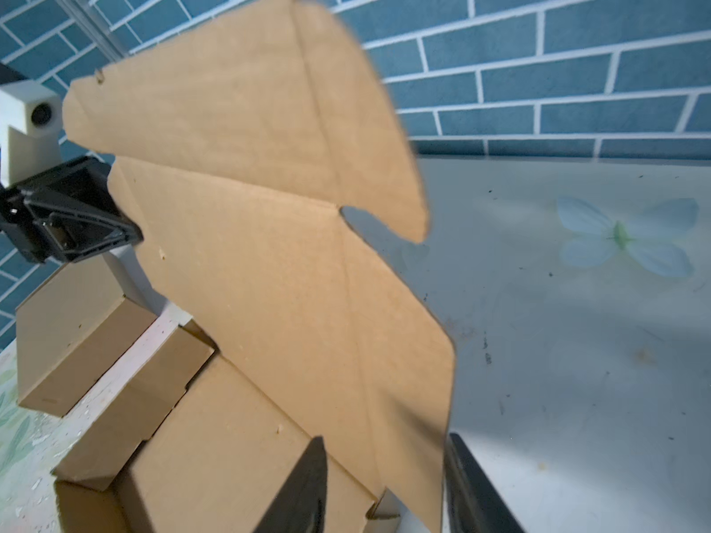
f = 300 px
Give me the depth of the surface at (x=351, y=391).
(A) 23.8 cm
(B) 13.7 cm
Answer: B
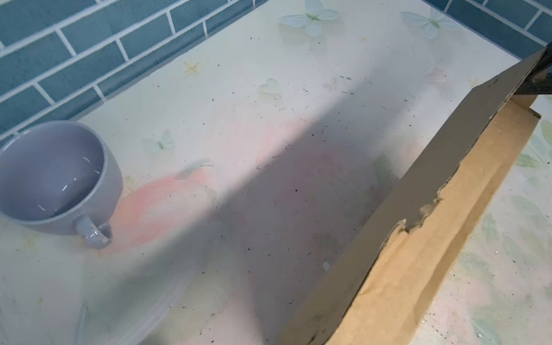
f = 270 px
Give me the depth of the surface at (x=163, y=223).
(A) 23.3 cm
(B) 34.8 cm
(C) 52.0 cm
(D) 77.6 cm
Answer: B
